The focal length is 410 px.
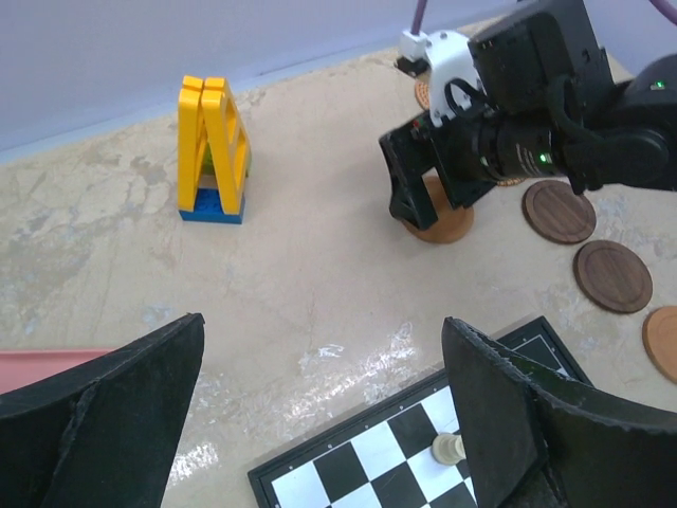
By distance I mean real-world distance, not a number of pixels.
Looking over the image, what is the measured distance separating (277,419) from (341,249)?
184 mm

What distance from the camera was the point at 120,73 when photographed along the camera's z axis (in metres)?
0.480

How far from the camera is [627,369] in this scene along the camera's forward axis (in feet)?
1.388

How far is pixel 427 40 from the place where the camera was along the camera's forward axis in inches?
13.62

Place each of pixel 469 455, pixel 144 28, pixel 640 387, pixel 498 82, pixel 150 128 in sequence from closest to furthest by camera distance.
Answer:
pixel 469 455 → pixel 498 82 → pixel 640 387 → pixel 144 28 → pixel 150 128

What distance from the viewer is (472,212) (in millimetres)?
484

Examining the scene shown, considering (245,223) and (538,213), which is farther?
(538,213)

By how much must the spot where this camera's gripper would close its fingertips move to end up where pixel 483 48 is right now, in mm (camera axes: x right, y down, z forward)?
(101, -164, 125)

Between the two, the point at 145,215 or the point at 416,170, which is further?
the point at 145,215

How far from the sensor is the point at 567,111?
266 mm

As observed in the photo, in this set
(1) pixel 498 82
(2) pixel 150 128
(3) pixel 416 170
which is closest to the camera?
(1) pixel 498 82

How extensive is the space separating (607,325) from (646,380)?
0.208ft

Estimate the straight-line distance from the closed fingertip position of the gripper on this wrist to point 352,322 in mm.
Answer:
273

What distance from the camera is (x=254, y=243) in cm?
44.5

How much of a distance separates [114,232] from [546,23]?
42.9 centimetres

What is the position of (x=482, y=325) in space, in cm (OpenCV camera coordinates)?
(14.4, 7.1, 42.9)

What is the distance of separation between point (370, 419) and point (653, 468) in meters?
0.331

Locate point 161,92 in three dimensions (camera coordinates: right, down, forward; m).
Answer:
(-0.234, -0.210, 0.520)

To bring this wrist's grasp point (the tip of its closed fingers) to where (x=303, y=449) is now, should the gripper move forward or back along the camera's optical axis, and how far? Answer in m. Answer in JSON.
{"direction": "forward", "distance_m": 0.196}

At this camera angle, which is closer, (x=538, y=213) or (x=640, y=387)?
(x=640, y=387)

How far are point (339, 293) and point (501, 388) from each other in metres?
0.339

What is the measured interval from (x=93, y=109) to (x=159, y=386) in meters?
0.510

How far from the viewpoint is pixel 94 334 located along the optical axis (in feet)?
1.272

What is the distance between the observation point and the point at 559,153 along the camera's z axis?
0.285 metres

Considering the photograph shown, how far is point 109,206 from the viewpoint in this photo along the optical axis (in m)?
0.448

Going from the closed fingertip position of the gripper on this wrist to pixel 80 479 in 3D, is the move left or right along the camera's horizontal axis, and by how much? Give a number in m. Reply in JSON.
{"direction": "left", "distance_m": 0.042}

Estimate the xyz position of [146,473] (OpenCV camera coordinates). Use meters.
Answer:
(-0.051, 0.055, 0.104)
